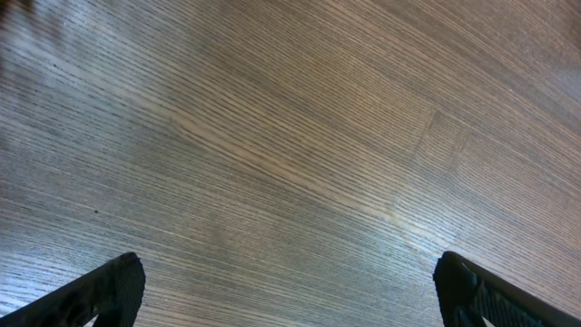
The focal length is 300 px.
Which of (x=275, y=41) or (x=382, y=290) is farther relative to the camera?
(x=382, y=290)

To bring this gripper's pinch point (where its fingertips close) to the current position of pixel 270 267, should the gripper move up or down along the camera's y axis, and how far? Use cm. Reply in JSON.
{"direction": "down", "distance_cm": 3.6}

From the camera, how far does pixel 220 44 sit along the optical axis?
0.181 m

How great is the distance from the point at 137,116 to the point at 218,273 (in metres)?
0.109

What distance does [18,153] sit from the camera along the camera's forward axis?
158mm

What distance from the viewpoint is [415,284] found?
230mm

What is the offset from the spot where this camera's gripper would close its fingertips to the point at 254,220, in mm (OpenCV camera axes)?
(-24, 3, 98)

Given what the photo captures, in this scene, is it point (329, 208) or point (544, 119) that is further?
point (544, 119)

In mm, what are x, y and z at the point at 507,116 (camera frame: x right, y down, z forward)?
(179, -40, 243)

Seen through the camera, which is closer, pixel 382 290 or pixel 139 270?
pixel 139 270

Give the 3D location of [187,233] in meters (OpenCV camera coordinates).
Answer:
(-0.065, 0.043, 0.183)

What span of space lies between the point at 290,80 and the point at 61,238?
6.49 inches

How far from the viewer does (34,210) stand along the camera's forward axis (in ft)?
0.529

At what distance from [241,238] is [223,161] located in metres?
0.051

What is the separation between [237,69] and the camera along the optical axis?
184 mm

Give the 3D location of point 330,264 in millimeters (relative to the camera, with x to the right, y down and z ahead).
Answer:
(28, 71, 210)

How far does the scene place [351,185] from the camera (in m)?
0.210

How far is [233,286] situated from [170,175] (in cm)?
8.3

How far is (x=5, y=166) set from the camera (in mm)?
157

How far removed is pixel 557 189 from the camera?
263 millimetres

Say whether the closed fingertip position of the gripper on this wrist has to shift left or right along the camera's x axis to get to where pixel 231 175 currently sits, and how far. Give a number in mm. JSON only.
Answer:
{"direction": "left", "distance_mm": 37}

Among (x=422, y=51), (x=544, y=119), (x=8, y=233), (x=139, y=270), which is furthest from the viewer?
(x=544, y=119)

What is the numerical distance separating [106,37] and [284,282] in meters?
0.186

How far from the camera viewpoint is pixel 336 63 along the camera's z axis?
20.1 cm

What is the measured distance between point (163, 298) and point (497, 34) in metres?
0.314

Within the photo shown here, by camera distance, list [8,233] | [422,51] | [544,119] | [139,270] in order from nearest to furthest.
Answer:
1. [139,270]
2. [8,233]
3. [422,51]
4. [544,119]

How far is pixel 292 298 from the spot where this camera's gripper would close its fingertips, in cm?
12.4
